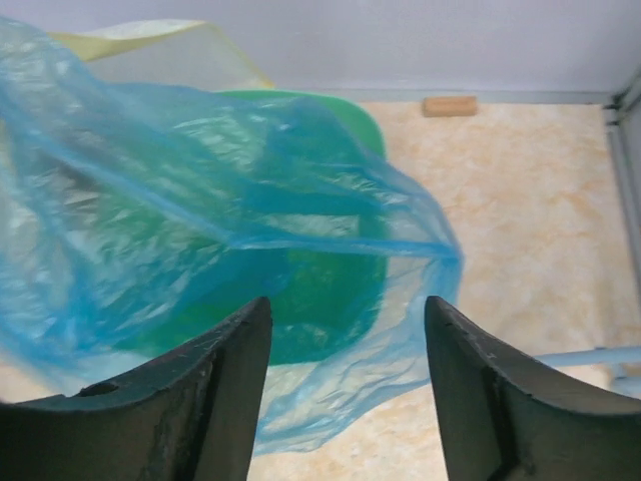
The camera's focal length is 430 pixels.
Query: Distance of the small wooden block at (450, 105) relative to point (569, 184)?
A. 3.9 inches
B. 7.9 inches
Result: B
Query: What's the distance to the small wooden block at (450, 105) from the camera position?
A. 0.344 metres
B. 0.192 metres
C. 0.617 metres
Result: C
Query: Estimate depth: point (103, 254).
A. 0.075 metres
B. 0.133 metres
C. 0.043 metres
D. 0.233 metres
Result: D
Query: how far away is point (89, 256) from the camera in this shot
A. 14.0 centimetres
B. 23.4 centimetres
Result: B
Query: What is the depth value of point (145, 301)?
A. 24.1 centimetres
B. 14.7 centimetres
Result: A
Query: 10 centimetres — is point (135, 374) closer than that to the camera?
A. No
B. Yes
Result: B
